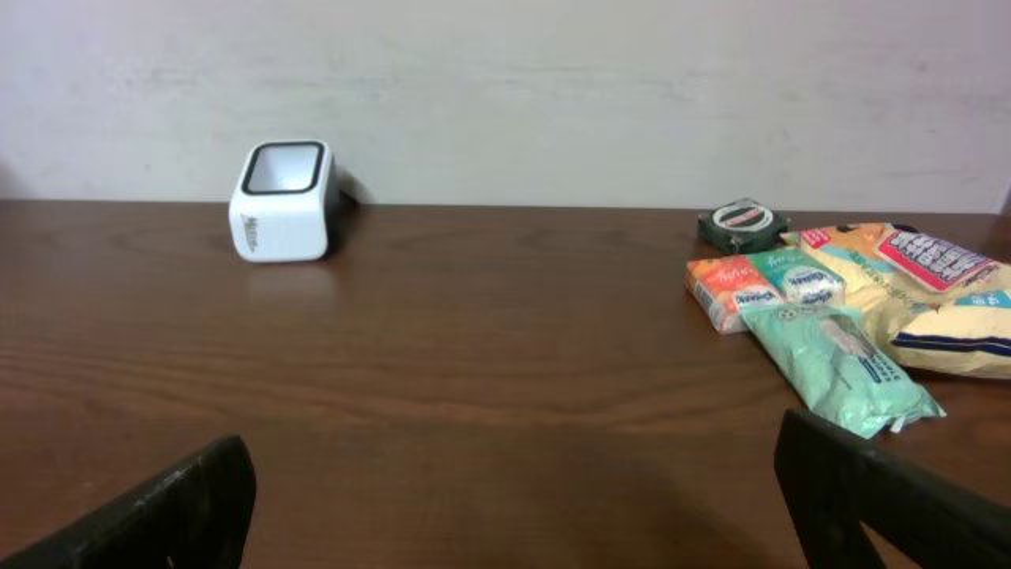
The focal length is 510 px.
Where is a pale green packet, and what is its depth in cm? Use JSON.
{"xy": [838, 367], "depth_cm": 31.8}
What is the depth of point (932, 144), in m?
0.550
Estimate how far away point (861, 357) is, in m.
0.318
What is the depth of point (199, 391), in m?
0.350
